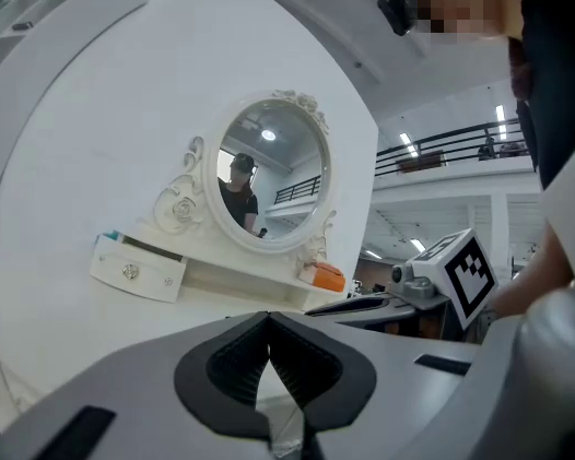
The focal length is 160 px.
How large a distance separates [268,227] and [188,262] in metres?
0.298

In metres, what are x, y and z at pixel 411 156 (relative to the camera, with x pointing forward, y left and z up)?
(2.724, -2.428, 1.405)

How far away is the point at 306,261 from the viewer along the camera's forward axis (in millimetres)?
645

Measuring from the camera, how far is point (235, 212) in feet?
1.704

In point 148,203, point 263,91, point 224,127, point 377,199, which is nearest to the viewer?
point 148,203

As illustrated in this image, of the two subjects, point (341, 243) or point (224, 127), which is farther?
point (341, 243)

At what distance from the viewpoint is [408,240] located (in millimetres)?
4344

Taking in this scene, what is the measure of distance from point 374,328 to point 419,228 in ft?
15.798

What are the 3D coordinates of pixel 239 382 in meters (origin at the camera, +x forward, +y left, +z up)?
(0.065, 0.023, -0.081)

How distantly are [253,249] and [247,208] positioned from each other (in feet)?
0.477

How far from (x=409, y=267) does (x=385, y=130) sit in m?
5.413

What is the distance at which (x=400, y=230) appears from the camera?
4.172m

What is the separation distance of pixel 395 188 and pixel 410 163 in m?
0.720

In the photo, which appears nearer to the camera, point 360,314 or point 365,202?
point 360,314

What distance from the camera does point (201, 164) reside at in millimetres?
435

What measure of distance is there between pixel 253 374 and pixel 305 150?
0.766 m

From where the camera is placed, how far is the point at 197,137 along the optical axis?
1.393 feet

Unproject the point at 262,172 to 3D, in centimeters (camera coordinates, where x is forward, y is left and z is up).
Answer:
(59.1, 8.9, 21.7)

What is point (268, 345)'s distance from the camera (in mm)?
96

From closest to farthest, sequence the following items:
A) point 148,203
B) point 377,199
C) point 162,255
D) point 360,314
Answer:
point 360,314, point 162,255, point 148,203, point 377,199

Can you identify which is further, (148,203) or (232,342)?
(148,203)

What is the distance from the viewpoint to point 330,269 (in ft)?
1.945

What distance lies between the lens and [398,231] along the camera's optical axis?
427.6 centimetres
